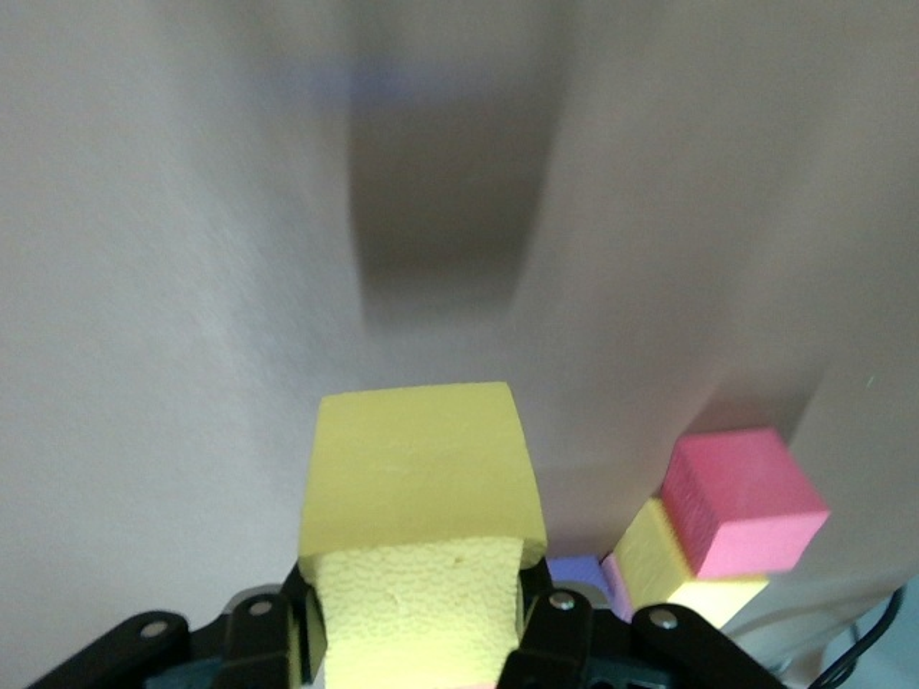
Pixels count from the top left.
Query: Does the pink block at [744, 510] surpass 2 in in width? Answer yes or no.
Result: Yes
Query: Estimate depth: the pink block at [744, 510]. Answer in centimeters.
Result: 29.3
